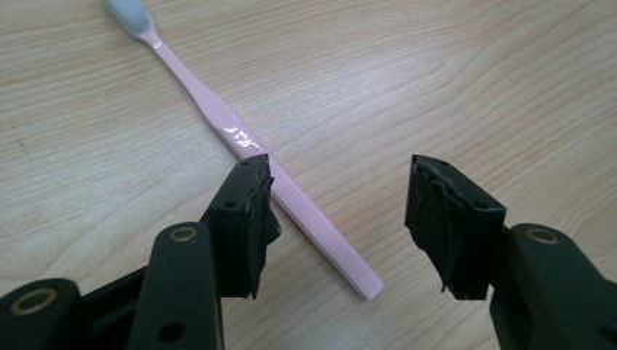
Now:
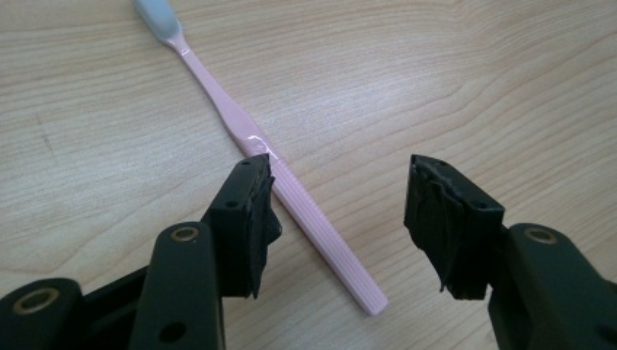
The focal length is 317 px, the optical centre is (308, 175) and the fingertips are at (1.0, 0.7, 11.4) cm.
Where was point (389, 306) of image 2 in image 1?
[385, 289]
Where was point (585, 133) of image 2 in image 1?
[576, 101]
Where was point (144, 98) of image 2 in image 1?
[120, 95]
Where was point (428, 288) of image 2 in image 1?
[424, 268]
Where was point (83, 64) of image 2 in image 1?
[55, 66]
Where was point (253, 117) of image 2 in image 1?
[233, 107]
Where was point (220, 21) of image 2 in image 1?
[192, 12]
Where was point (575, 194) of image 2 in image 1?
[570, 164]
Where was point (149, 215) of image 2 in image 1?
[132, 213]
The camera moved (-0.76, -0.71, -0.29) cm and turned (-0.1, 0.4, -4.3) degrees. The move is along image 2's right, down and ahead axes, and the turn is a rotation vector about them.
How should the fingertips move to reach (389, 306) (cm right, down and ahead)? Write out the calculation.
Same point in image 1: (385, 289)
Lens distortion: small
With the camera's turn undone = (385, 289) rotated by (0.1, -0.4, 4.3) degrees = (374, 294)
Disparity in x = 374 − 389 = -15 px
Pixels from centre = 374 − 308 = 66 px
Depth = (focal length × move right − pixels from centre × move ahead) ÷ disparity = (317 × (-0.76) − 66 × (-0.29)) ÷ (-15) = (-240.92 − (-19.14)) ÷ (-15) = -221.78 ÷ (-15) = 14.8 cm
Right of the camera = (x − centre x) × depth ÷ focal length = (389 − 308) × 14.8 ÷ 317 = 3.8 cm
Down from the camera = (y − centre y) × depth ÷ focal length = (306 − 175) × 14.8 ÷ 317 = 6.1 cm
From the fingertips = (right, down, depth) − fingertips = (3.8, 6.1, 14.8) − (1.0, 0.7, 11.4) = (2.8, 5.4, 3.4) cm
Between the fingers? no
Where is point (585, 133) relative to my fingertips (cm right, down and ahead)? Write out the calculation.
Same point in image 1: (576, 101)
Lens distortion: small
With the camera's turn undone = (576, 101) rotated by (0.1, -0.4, 4.3) degrees = (577, 121)
Disparity in y = 121 − 133 = -12 px
Pixels from centre = 121 − 175 = -54 px
Depth = (focal length × move down − pixels from centre × move ahead) ÷ disparity = (317 × (-0.71) − (-54) × (-0.29)) ÷ (-12) = (-225.07 − 15.66) ÷ (-12) = -240.73 ÷ (-12) = 20.1 cm
Right of the camera ≈ 17.8 cm
Down from the camera ≈ -2.7 cm
From the fingertips = (right, down, depth) − fingertips = (17.8, -2.7, 20.1) − (1.0, 0.7, 11.4) = (16.8, -3.4, 8.7) cm
Between the fingers? no
